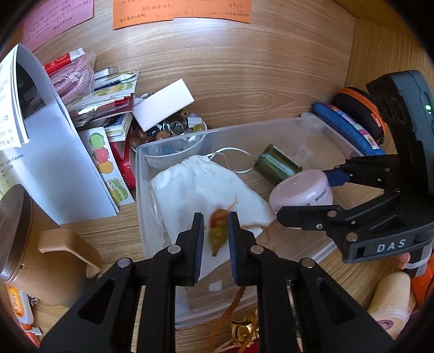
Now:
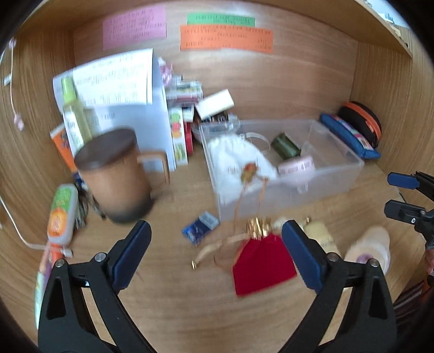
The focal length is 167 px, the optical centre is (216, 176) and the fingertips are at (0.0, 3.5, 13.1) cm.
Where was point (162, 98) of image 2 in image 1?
[63, 118]
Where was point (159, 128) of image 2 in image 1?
[77, 161]
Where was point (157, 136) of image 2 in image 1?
[79, 172]
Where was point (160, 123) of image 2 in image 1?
[76, 154]
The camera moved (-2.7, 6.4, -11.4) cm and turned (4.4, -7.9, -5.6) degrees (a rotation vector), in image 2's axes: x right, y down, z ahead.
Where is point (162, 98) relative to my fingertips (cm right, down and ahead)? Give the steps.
Match in image 1: (63, 118)
Lens distortion: too large to triangulate
Estimated depth ≈ 22.1 cm
Right of the camera ≈ -8.2 cm
Down from the camera ≈ -11.6 cm
From the fingertips = (right, down, depth) - fingertips = (-8.2, -11.6, 22.1) - (0.0, 3.5, 13.1) = (-8.2, -15.1, 9.0) cm
Between the fingers? no
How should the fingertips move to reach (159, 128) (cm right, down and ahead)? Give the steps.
Match in image 1: (77, 161)
Lens distortion: too large to triangulate
Estimated depth ≈ 25.9 cm
Right of the camera ≈ -9.6 cm
Down from the camera ≈ -8.0 cm
From the fingertips = (right, down, depth) - fingertips = (-9.6, -8.0, 25.9) - (0.0, 3.5, 13.1) = (-9.6, -11.5, 12.8) cm
Between the fingers? no
